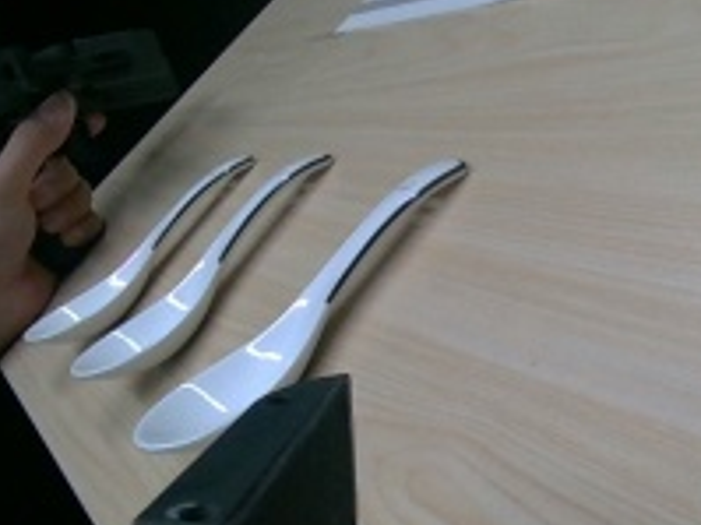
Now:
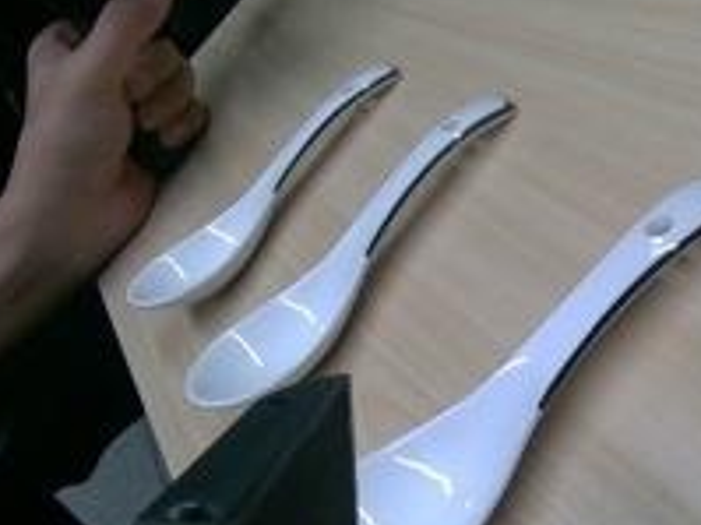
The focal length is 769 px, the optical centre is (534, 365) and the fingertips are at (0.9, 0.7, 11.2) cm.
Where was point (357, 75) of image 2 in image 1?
[220, 166]
